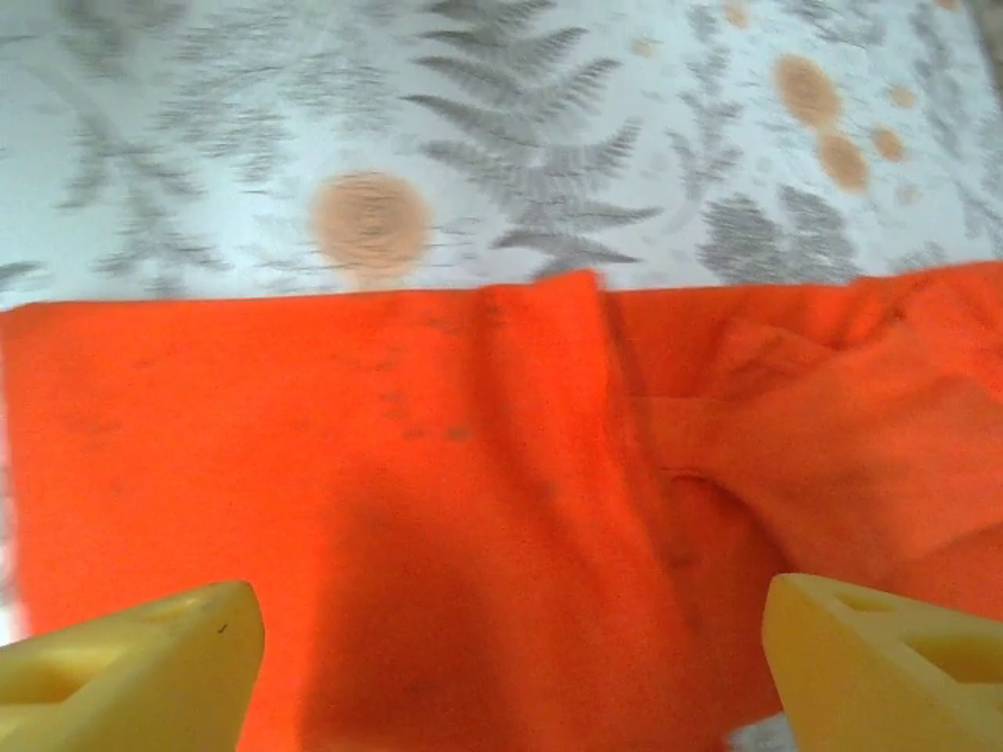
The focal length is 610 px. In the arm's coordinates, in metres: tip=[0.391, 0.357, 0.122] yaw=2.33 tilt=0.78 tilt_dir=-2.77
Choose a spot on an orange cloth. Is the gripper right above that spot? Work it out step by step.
Orange cloth: at (456, 472)
Going straight down, the gripper lands at: (407, 582)
Error right in the picture: about 0.013 m
Error up in the picture: about 0.030 m
Picture right, in the arm's axes = (cos(yaw), sin(yaw)) = (cos(2.33), sin(2.33)) = (-0.688, 0.725)
Picture up, in the arm's axes = (-sin(yaw), cos(yaw)) = (-0.725, -0.688)
Move = error right * picture right + error up * picture up = 0.013 * (-0.688, 0.725) + 0.030 * (-0.725, -0.688) = (-0.031, -0.011) m
Goal = tip + move = (0.391, 0.357) + (-0.031, -0.011) = (0.360, 0.346) m
Distance to move = sqrt((-0.031)^2 + (-0.011)^2) = 0.033 m
Lined up (within 0.02 m)? 0.033 >= 0.02, so no
